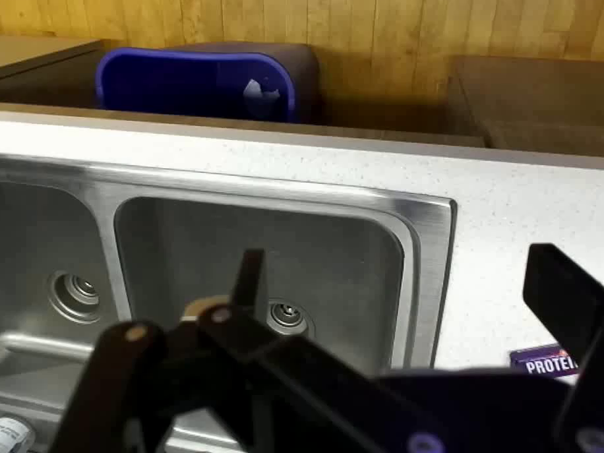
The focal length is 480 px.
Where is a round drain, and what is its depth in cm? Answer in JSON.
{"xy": [73, 295], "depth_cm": 88.0}
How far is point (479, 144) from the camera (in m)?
0.53
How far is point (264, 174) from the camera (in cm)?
52.1
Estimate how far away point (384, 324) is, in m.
0.74
